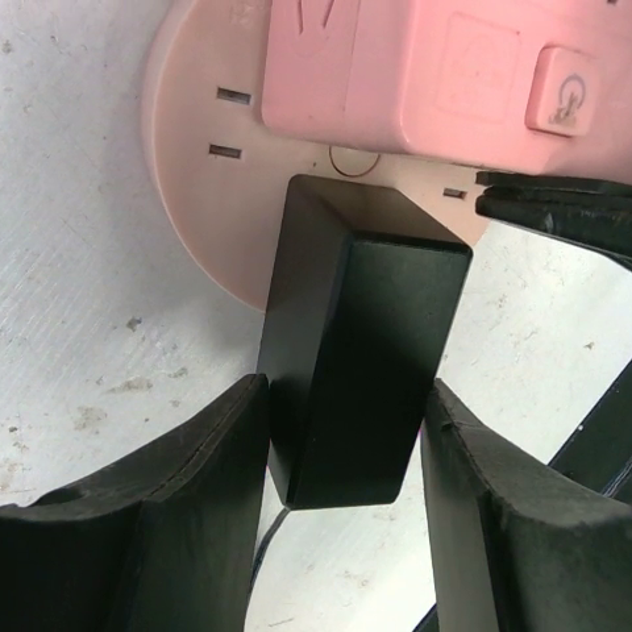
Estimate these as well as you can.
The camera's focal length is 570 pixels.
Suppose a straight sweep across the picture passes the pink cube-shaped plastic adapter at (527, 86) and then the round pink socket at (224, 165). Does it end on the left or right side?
left
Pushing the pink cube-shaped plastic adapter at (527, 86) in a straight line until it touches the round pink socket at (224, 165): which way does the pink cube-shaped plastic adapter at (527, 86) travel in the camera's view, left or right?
left
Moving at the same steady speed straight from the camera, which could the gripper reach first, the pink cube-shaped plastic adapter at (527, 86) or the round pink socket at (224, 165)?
the pink cube-shaped plastic adapter
